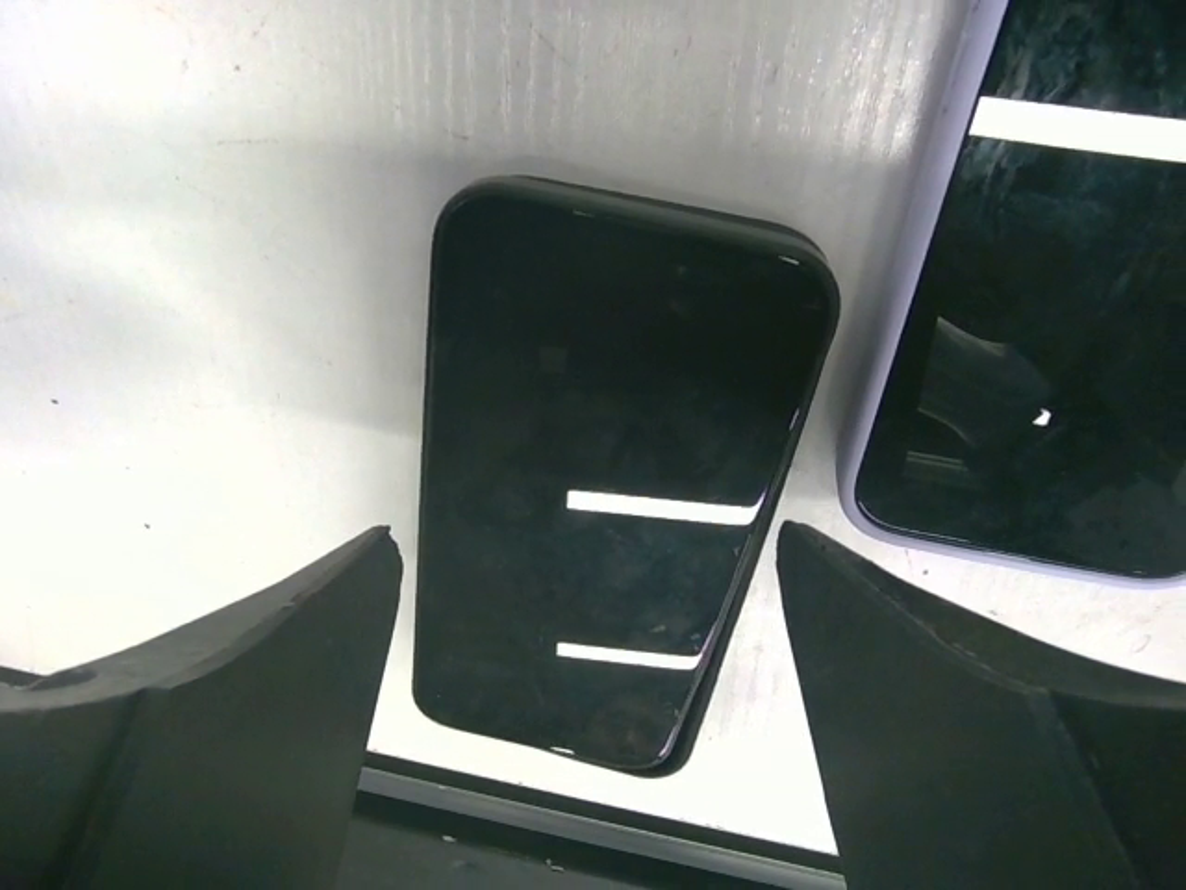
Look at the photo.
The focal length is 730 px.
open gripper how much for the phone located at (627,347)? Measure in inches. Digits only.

3.0

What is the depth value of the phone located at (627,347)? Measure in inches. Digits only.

5.5

